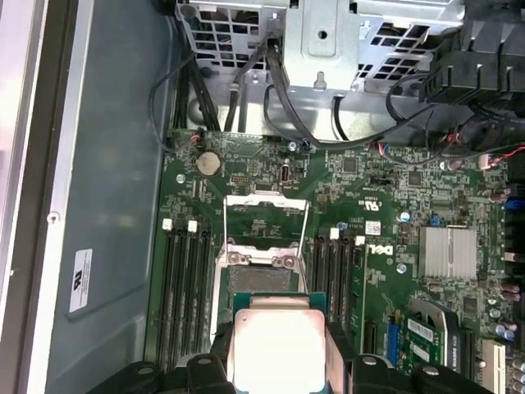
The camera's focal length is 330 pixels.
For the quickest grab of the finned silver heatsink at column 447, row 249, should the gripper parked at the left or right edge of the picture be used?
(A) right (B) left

A

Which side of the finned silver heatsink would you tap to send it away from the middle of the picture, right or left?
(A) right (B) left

B

